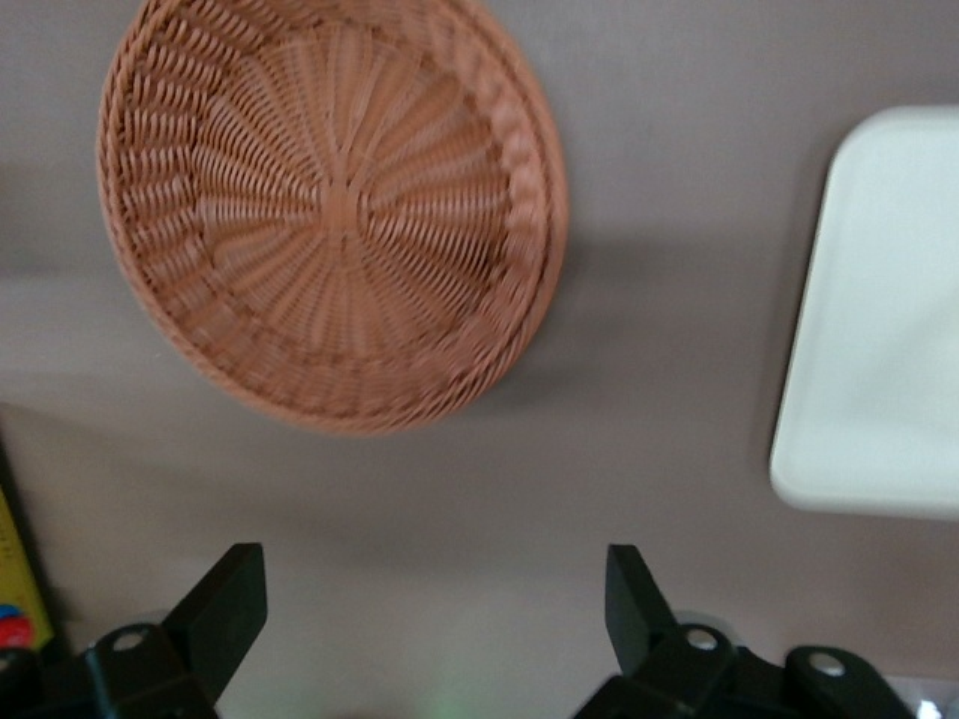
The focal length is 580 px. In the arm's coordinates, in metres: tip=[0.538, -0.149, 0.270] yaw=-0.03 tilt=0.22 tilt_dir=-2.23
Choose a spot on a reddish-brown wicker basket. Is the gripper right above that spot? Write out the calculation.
Reddish-brown wicker basket: pixel (331, 210)
Where the gripper would land: (506, 337)
Gap right in the picture ≈ -0.123 m
Gap up in the picture ≈ 0.072 m
Picture right, in the arm's axes = (cos(yaw), sin(yaw)) = (cos(-0.03), sin(-0.03)) = (1.000, -0.030)
Picture up, in the arm's axes = (-sin(yaw), cos(yaw)) = (0.030, 1.000)
Move = gap right × picture right + gap up × picture up = -0.123 × (1.000, -0.030) + 0.072 × (0.030, 1.000) = (-0.121, 0.076) m
Goal = tip + move = (0.538, -0.149) + (-0.121, 0.076) = (0.417, -0.073) m
Length of the move = √((-0.121)² + 0.076²) = 0.143 m
Lined up (within 0.02 m)? 0.143 ≥ 0.02, so no
